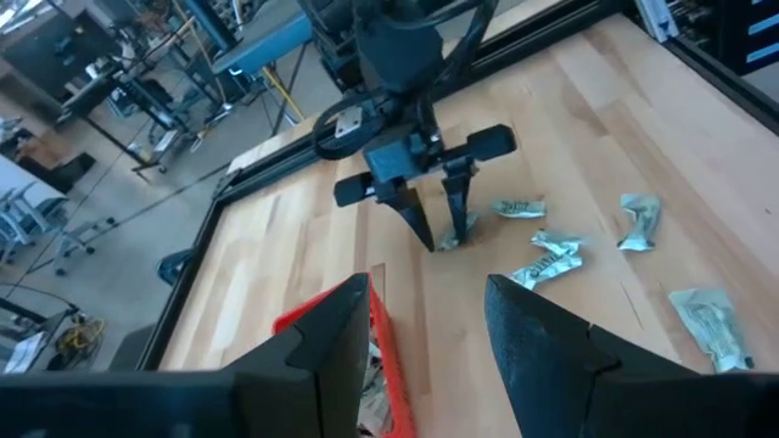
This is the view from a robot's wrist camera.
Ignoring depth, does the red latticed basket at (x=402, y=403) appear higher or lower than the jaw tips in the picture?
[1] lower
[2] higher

[1] lower

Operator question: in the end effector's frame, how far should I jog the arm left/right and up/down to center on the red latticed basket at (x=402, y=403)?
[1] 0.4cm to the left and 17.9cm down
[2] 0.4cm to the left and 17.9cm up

[1] 0.4cm to the left and 17.9cm down

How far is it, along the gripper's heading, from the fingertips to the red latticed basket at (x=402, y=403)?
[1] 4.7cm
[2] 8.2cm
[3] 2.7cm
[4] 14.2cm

[4] 14.2cm

